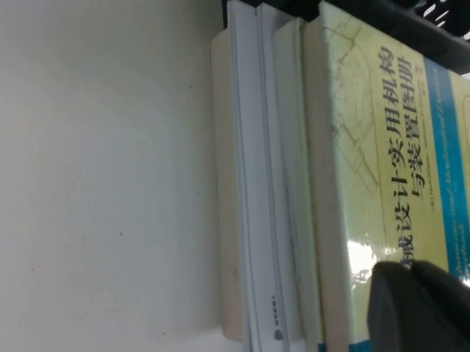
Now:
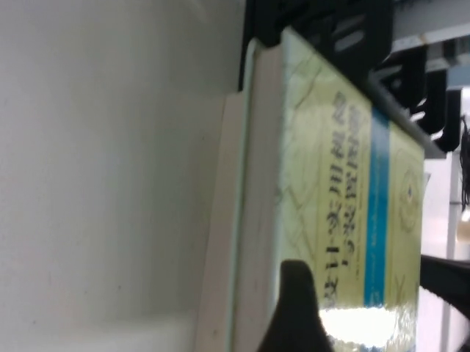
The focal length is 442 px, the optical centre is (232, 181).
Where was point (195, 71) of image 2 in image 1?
[168, 24]
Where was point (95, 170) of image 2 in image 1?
[70, 129]
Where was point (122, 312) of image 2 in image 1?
[125, 260]
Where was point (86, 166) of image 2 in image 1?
[59, 126]
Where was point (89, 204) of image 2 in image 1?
[70, 162]
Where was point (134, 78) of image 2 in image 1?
[98, 39]
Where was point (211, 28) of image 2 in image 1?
out of view
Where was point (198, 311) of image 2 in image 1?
[215, 258]
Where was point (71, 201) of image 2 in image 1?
[49, 160]
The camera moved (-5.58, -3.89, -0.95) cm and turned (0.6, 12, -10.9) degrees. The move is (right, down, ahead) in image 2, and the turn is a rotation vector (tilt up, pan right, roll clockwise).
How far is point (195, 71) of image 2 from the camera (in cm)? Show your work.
Same point in image 1: (168, 24)
Lens distortion: small
Without the rotation = (168, 24) rotated by (-0.6, -12, 10.9) degrees = (103, 3)
Parallax in x = 103 − 195 = -92 px
Pixels from centre = 103 − 232 = -129 px
Depth = (focal length × move right − pixels from centre × move ahead) / parallax = (442 × (-5.58) − (-129) × (-0.95)) / (-92) = (-2466.36 − 122.55) / (-92) = -2588.91 / (-92) = 28.1 cm
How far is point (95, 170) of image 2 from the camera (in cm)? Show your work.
Same point in image 1: (70, 129)
Lens distortion: small
Without the rotation = (70, 129) rotated by (-0.6, -12, 10.9) degrees = (-30, 86)
Parallax in x = -30 − 95 = -125 px
Pixels from centre = -30 − 232 = -262 px
Depth = (focal length × move right − pixels from centre × move ahead) / parallax = (442 × (-5.58) − (-262) × (-0.95)) / (-125) = (-2466.36 − 248.9) / (-125) = -2715.26 / (-125) = 21.7 cm
